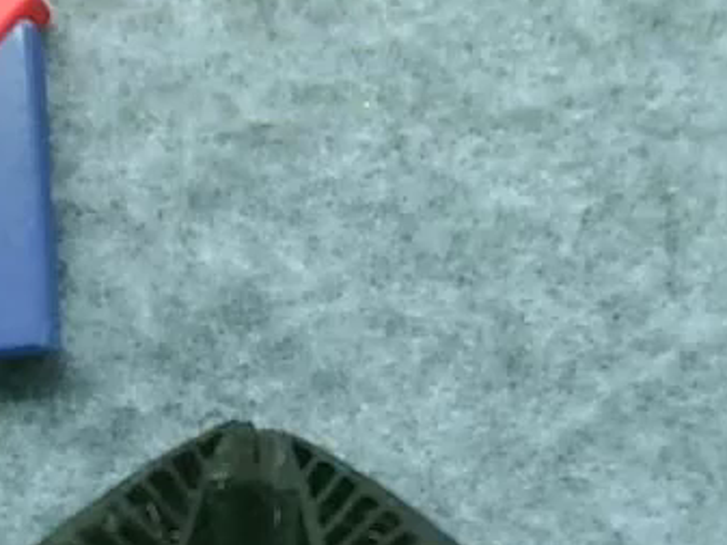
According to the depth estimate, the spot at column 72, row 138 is five inches from the camera.
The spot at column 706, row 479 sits five inches from the camera.
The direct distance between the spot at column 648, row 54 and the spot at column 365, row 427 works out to three inches.
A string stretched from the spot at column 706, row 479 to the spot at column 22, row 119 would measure four inches.
